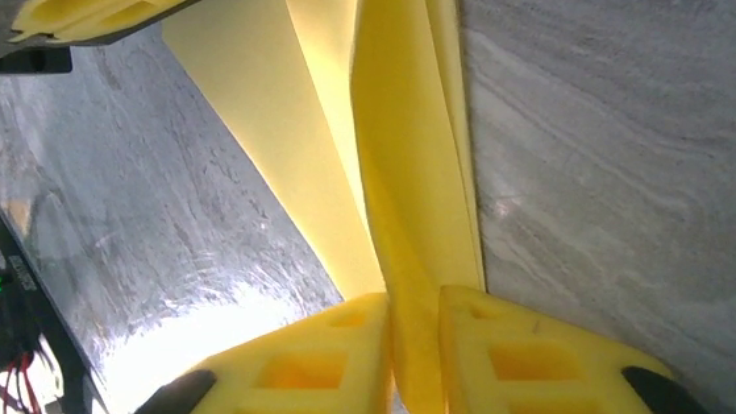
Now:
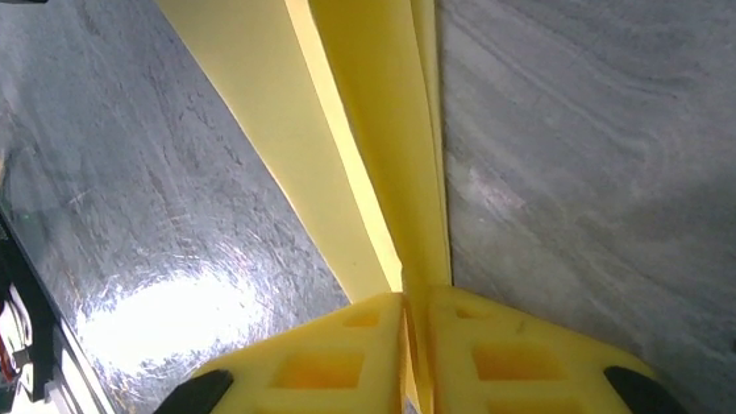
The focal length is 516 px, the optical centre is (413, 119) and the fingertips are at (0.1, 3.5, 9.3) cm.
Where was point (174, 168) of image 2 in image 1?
[200, 221]
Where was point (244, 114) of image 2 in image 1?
[268, 169]
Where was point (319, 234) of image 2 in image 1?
[348, 289]
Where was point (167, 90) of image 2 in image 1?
[190, 144]
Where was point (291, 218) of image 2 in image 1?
[320, 273]
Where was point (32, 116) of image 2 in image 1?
[56, 168]
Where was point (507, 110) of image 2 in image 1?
[538, 168]
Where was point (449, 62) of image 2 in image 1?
[476, 120]
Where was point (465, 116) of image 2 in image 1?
[495, 174]
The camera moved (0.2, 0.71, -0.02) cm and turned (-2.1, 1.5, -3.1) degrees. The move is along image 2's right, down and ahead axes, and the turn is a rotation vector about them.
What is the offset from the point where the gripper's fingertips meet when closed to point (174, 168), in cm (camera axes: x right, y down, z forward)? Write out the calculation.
Match in image 1: (200, 221)
Lens distortion: small
With the camera's turn undone = (200, 221) rotated by (2.1, -1.5, 3.1) degrees = (181, 190)
Disparity in y = 190 − 168 = 22 px
Pixels from centre = 190 − 119 = 71 px
Depth = (focal length × move down − pixels from centre × move ahead) ÷ disparity = (516 × 0.71 − 71 × (-0.02)) ÷ 22 = (366.36 − (-1.42)) ÷ 22 = 367.78 ÷ 22 = 16.7 cm
Right of the camera = (x − centre x) × depth ÷ focal length = (174 − 413) × 16.7 ÷ 516 = -7.7 cm
Down from the camera = (y − centre y) × depth ÷ focal length = (168 − 119) × 16.7 ÷ 516 = 1.6 cm
From the fingertips = (right, down, depth) − fingertips = (-7.7, 1.6, 16.7) − (0.1, 3.5, 9.3) = (-7.8, -1.9, 7.4) cm
Between the fingers? no
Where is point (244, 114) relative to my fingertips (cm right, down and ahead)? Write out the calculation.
Match in image 1: (268, 169)
Lens distortion: small
With the camera's turn undone = (268, 169) rotated by (2.1, -1.5, 3.1) degrees = (252, 142)
Disparity in y = 142 − 114 = 28 px
Pixels from centre = 142 − 119 = 23 px
Depth = (focal length × move down − pixels from centre × move ahead) ÷ disparity = (516 × 0.71 − 23 × (-0.02)) ÷ 28 = (366.36 − (-0.46)) ÷ 28 = 366.82 ÷ 28 = 13.1 cm
Right of the camera = (x − centre x) × depth ÷ focal length = (244 − 413) × 13.1 ÷ 516 = -4.3 cm
Down from the camera = (y − centre y) × depth ÷ focal length = (114 − 119) × 13.1 ÷ 516 = -0.1 cm
From the fingertips = (right, down, depth) − fingertips = (-4.3, -0.1, 13.1) − (0.1, 3.5, 9.3) = (-4.4, -3.6, 3.8) cm
Between the fingers? no
